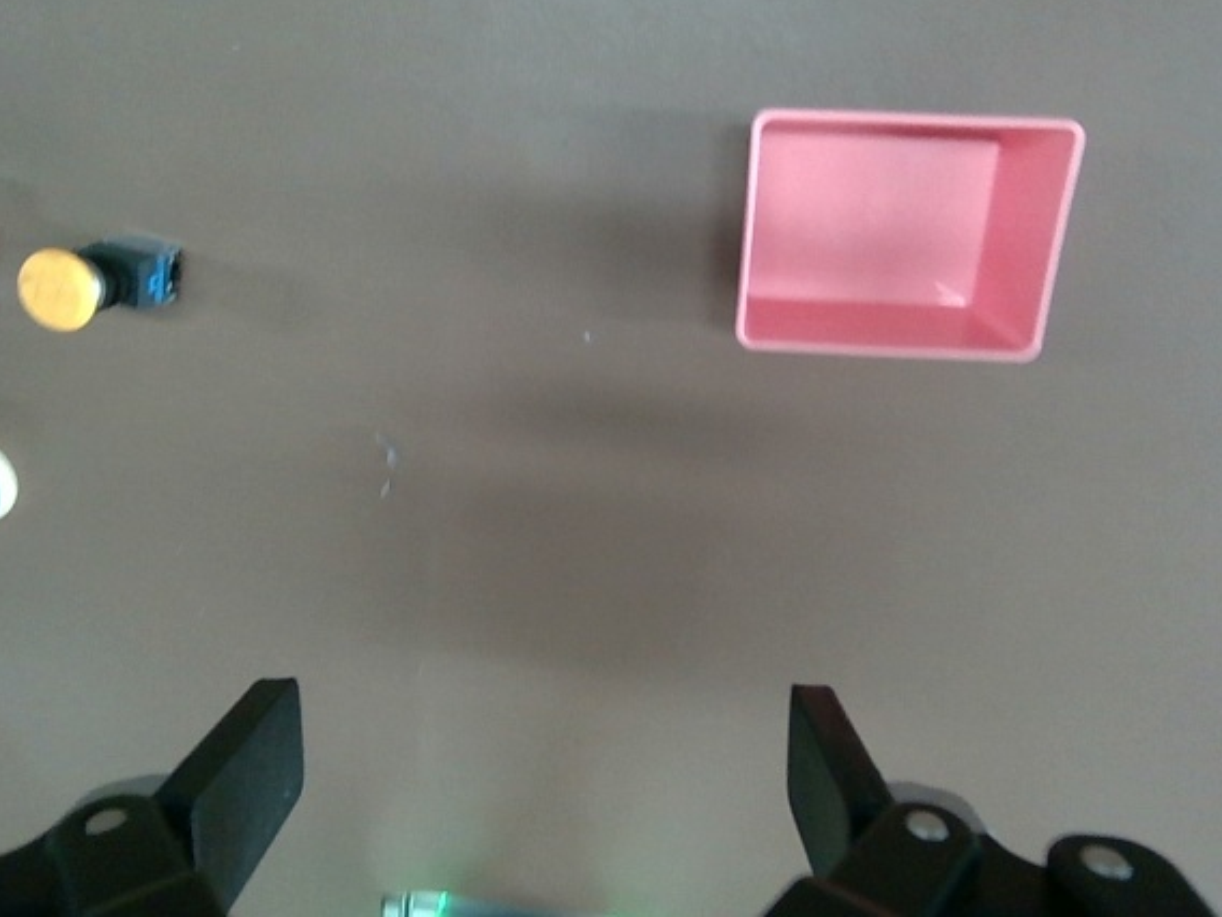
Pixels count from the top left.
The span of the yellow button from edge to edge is 4.0 centimeters.
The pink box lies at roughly 44.5 centimeters from the camera.
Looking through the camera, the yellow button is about 39.5 centimeters away.
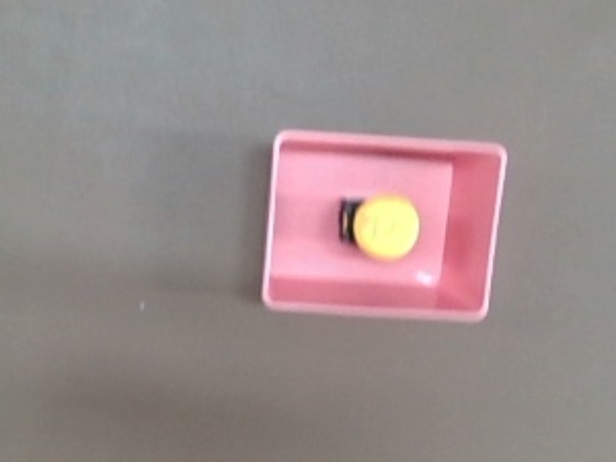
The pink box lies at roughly 56.6 centimeters from the camera.
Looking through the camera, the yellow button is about 48.8 centimeters away.
